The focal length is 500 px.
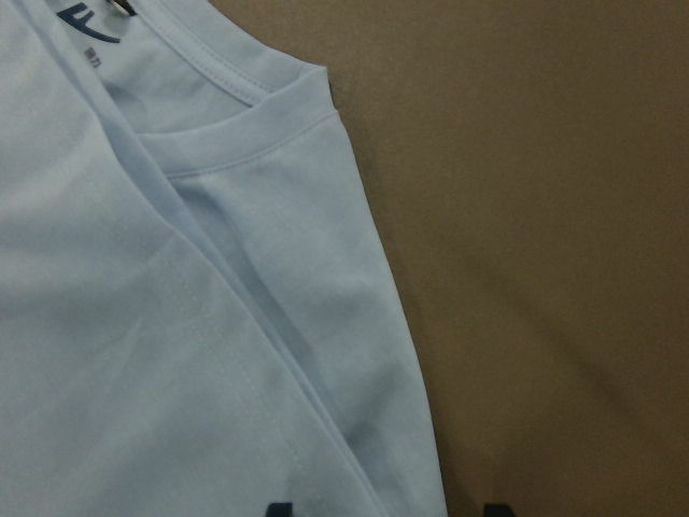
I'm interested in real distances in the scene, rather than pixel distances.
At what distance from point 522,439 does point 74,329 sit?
6.13 inches

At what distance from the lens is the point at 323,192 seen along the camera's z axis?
0.178 m

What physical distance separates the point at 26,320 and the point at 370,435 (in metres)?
0.129

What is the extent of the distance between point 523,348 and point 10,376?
0.177 meters

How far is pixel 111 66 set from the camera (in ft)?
0.655

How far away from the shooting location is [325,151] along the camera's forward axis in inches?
7.14

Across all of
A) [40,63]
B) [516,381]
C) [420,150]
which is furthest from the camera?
[40,63]

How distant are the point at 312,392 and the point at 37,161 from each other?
13.9 cm

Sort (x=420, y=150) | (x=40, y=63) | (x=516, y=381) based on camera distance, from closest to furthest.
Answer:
1. (x=516, y=381)
2. (x=420, y=150)
3. (x=40, y=63)

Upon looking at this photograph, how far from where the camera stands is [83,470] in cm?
16.6

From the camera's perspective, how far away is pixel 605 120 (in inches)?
6.84

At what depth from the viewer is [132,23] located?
0.666 ft

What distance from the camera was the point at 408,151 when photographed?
179mm

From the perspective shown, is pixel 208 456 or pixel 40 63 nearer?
pixel 208 456

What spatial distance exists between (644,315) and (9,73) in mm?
255

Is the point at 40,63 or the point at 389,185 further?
the point at 40,63

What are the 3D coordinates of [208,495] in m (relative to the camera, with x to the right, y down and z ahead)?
(-0.044, 0.077, 0.160)

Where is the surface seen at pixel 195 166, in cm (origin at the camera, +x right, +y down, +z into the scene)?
(-5.6, -3.4, 18.6)

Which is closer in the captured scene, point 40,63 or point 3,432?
point 3,432

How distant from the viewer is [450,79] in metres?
0.183

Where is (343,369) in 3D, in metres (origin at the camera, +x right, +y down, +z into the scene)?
(-0.001, 0.037, 0.164)

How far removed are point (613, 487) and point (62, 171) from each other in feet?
0.715

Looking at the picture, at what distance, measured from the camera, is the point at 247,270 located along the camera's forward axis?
175 mm
